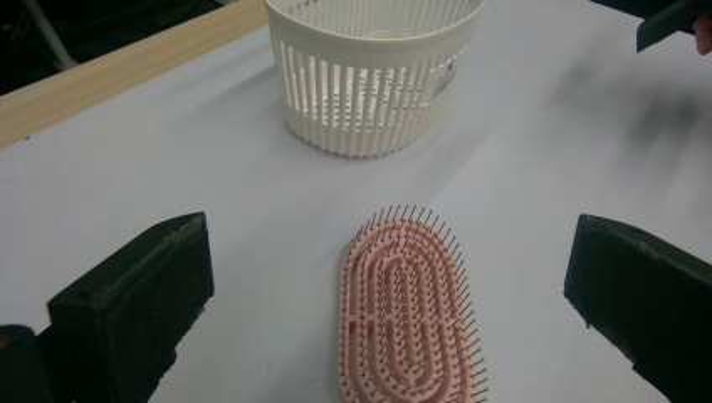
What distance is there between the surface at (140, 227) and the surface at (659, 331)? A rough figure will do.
It comes to 26 cm.
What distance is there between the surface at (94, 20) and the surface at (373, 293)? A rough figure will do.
It comes to 191 cm.
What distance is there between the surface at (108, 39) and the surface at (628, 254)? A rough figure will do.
It comes to 187 cm.
